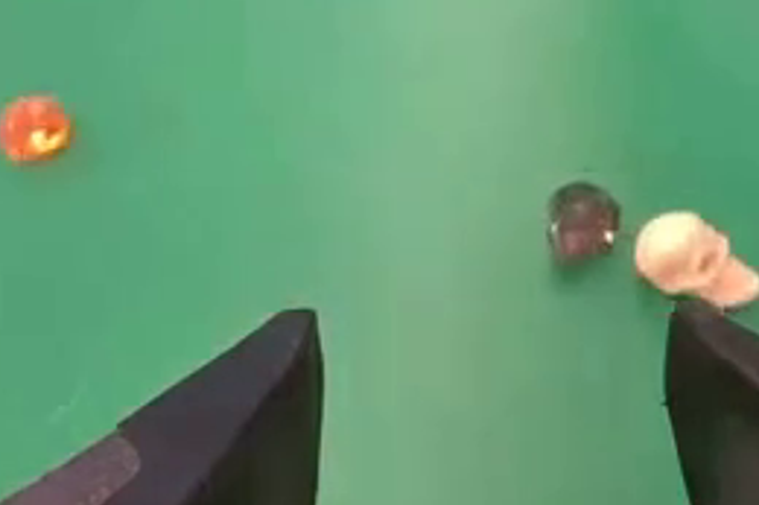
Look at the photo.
In the real world, the longest dimension of the whitish skull @ <684, 255> is about 1.2in.
For the whitish skull @ <684, 255>, the width is 0.8in.
